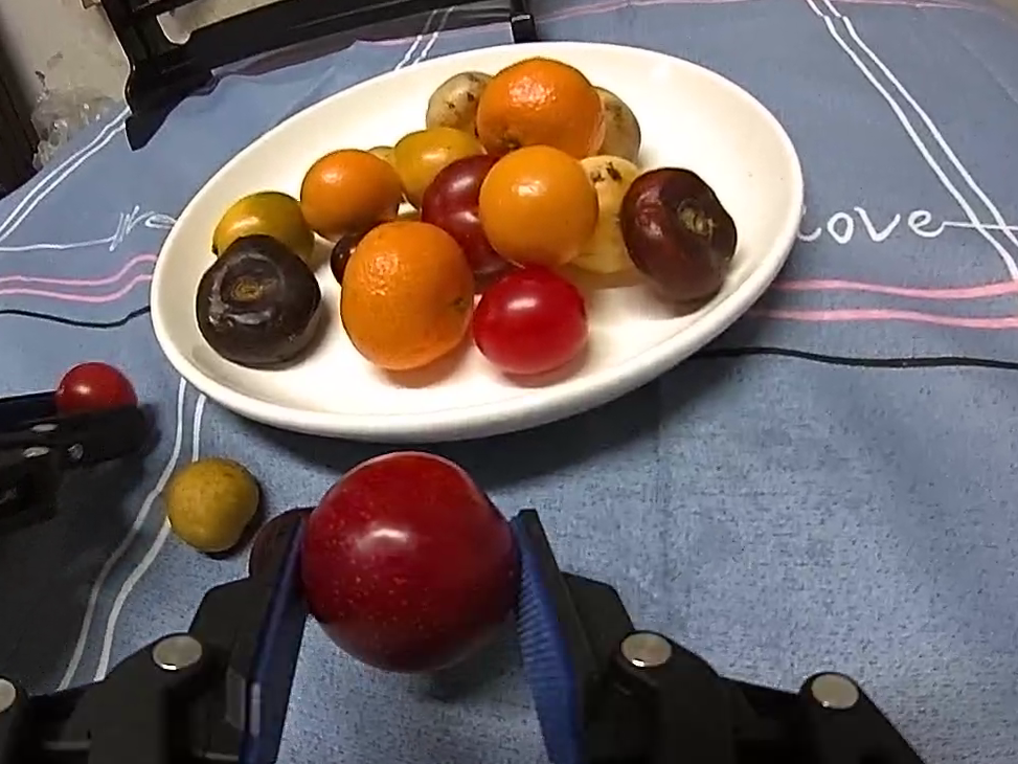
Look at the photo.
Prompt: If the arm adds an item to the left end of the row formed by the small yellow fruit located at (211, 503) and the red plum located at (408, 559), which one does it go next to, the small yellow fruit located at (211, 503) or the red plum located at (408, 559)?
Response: the small yellow fruit

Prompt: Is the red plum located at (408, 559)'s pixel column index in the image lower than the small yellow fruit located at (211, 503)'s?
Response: no

